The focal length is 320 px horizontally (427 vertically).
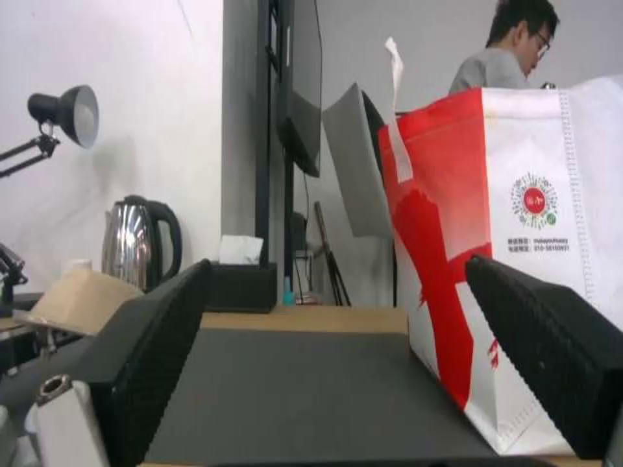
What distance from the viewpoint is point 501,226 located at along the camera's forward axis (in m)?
0.327

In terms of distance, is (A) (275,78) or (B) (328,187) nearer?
(A) (275,78)

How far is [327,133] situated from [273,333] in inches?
61.97

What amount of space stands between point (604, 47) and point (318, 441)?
401.1cm

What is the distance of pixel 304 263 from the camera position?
2209mm

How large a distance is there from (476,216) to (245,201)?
92.2 centimetres

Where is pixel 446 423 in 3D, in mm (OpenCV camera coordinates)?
(156, 165, 373)

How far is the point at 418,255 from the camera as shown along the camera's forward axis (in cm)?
39.9

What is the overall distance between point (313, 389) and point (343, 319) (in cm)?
38.0

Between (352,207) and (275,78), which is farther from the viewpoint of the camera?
(352,207)

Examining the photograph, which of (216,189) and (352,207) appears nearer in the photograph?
(216,189)

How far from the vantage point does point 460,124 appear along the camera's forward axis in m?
0.351

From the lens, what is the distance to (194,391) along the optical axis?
43.9 cm

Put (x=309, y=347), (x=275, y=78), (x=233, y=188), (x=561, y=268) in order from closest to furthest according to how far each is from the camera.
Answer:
(x=561, y=268), (x=309, y=347), (x=233, y=188), (x=275, y=78)

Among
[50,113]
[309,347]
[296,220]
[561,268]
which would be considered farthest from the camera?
[296,220]

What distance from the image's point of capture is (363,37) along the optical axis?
10.880 ft

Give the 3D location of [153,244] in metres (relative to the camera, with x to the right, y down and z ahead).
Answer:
(-0.452, 0.018, 0.899)

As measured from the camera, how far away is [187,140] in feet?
3.194

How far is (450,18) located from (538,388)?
3701 mm

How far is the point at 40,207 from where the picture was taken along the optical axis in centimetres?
102.9

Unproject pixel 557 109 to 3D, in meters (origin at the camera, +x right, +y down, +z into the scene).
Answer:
(0.262, -0.103, 0.340)

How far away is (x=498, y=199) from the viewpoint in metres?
0.331

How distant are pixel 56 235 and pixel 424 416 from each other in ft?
3.850
